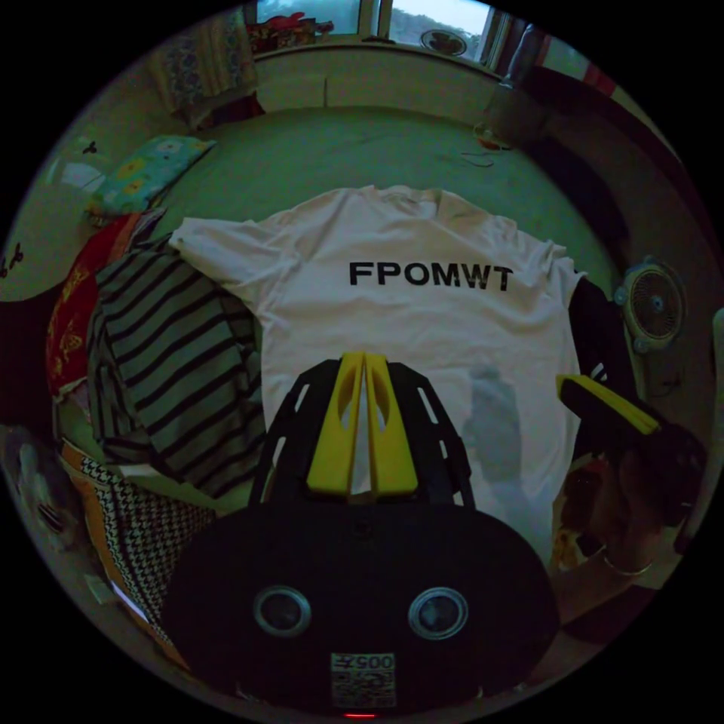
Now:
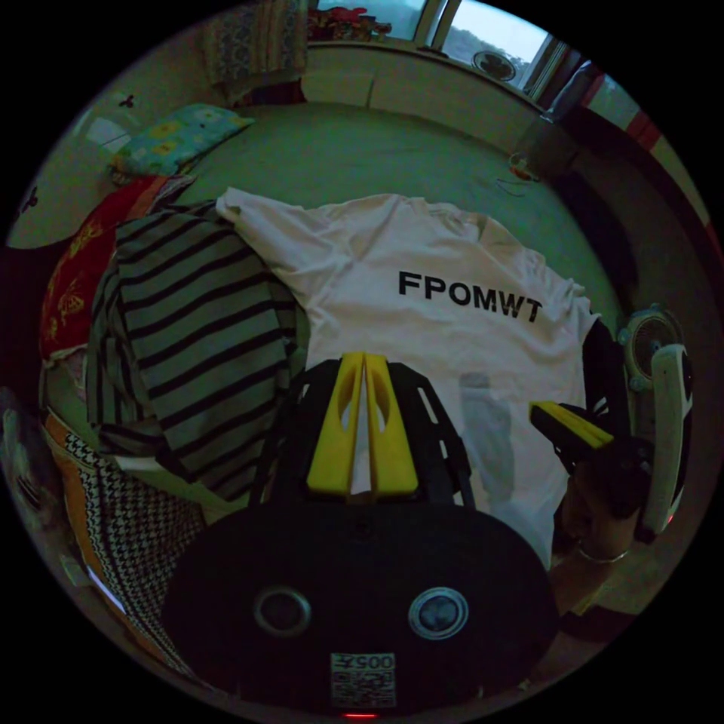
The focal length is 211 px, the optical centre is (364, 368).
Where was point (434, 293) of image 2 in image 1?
[387, 278]
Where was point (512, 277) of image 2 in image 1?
[475, 248]
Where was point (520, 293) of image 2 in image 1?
[486, 262]
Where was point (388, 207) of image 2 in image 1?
[336, 202]
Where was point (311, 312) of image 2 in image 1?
[261, 318]
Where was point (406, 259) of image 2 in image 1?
[356, 249]
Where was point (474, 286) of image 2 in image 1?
[433, 263]
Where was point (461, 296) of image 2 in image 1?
[419, 276]
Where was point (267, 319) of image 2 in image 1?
[220, 330]
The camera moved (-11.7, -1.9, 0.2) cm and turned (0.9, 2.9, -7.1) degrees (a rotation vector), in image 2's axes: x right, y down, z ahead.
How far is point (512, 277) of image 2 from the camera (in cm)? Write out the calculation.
In image 1: (475, 248)
Lens distortion: too large to triangulate
Estimated depth ~ 49.3 cm
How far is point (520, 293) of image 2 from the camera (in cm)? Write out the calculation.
In image 1: (486, 262)
Lens distortion: too large to triangulate
Estimated depth ~ 49.4 cm
